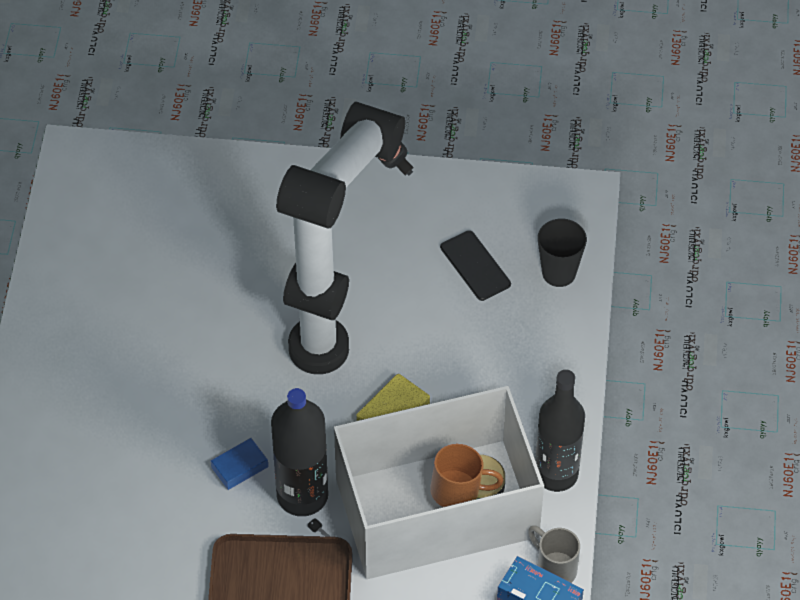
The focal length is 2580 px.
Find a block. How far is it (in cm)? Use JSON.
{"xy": [239, 463], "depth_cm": 436.7}
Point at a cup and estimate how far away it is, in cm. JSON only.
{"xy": [561, 250], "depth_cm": 461.7}
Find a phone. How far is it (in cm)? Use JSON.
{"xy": [475, 265], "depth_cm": 462.2}
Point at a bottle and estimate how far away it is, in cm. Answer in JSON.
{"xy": [560, 436], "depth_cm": 421.9}
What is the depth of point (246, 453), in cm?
437.8
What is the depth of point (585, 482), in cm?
437.8
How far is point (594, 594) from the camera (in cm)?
509.2
